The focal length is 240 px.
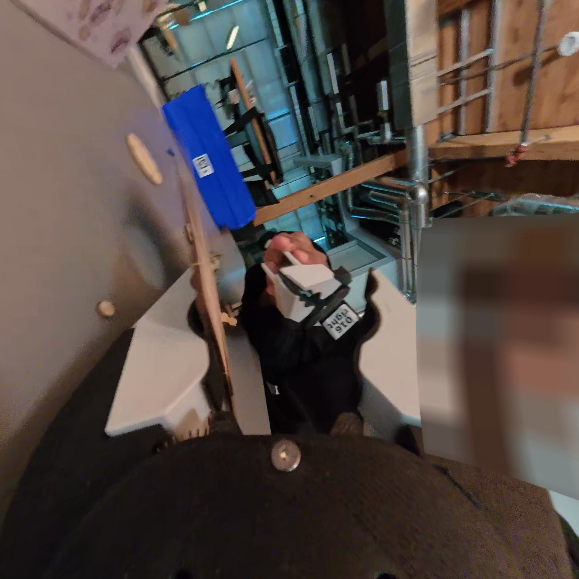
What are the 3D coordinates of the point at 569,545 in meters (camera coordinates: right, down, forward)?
(0.312, 0.285, 0.271)

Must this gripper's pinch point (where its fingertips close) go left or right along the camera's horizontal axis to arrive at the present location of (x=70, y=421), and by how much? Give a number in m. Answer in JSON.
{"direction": "left", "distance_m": 0.054}

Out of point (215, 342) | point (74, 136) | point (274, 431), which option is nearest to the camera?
point (215, 342)

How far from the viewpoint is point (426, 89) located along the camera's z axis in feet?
7.528

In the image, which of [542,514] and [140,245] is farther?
[140,245]

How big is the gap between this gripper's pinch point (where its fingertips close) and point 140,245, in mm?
123

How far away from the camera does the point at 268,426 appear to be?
32.2 cm

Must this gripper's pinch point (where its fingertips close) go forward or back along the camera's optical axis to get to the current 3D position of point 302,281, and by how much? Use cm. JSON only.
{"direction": "forward", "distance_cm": 3.7}

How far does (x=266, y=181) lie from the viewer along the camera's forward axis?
1.837m

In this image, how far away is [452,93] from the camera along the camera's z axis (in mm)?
2748

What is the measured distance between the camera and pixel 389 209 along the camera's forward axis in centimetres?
363.8

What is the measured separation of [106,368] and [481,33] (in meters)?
3.784

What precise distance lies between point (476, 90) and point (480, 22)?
51.7 centimetres

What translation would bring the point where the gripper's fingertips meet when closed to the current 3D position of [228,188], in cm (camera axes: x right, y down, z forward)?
(-14.0, -21.9, 40.6)

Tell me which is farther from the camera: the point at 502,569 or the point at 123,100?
the point at 123,100

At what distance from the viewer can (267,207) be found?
302.4 centimetres

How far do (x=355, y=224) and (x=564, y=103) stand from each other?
3.090m

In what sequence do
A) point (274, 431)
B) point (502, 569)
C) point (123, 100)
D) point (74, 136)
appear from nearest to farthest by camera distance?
point (502, 569)
point (74, 136)
point (123, 100)
point (274, 431)

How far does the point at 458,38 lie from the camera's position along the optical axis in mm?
2486

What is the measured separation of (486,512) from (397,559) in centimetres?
2.2

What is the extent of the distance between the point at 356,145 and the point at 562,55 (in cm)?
253.0

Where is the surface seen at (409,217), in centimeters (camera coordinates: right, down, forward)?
(145.4, -86.8, 293.2)

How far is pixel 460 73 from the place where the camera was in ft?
8.442

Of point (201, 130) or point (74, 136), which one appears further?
point (201, 130)

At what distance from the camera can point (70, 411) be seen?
0.062 meters

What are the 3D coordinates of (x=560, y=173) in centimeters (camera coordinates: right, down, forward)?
(240.1, -102.4, 215.1)

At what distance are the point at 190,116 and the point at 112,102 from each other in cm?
31.4
